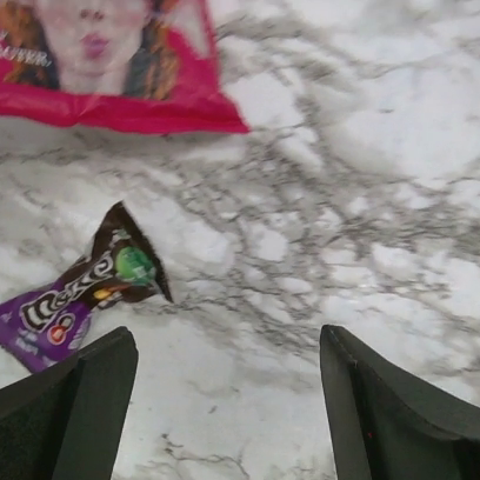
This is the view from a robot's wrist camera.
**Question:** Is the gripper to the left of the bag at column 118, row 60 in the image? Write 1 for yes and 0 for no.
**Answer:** 0

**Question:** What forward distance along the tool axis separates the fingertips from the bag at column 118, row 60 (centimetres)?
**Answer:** Approx. 16.9 cm.

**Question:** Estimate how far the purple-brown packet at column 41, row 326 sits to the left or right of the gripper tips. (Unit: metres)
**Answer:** 0.114 m to the left.

